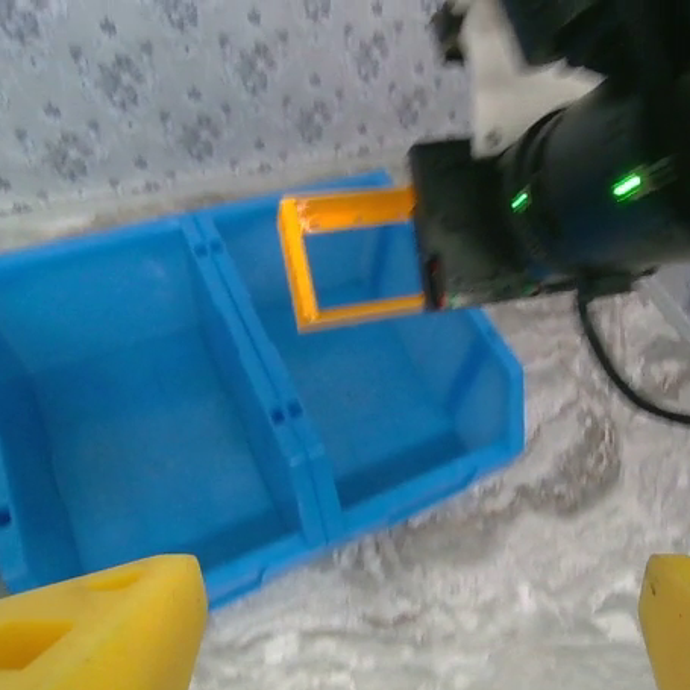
### How far apart sideways are the gripper tips and the blue bin @ (x=135, y=439), and in what direction in cm?
left by 20.6

### Teleop check — nudging the hand 10 centimetres forward, would it still be short of the blue bin @ (x=135, y=439)?
yes

